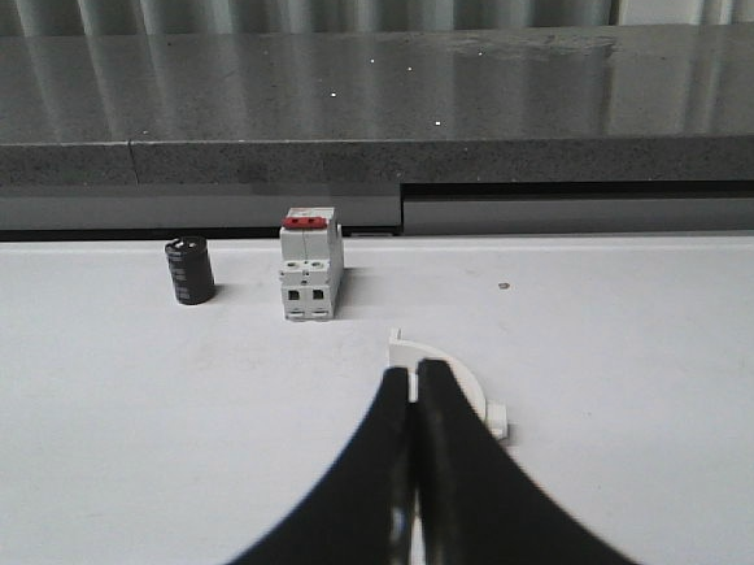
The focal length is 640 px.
The black cylinder — real length?

Around 0.051 m long.

Quick check: width of the black cylinder?

0.028 m wide.

Tell me how far into the scene the black cylinder sits, measured from the camera.

The black cylinder sits about 0.480 m away.

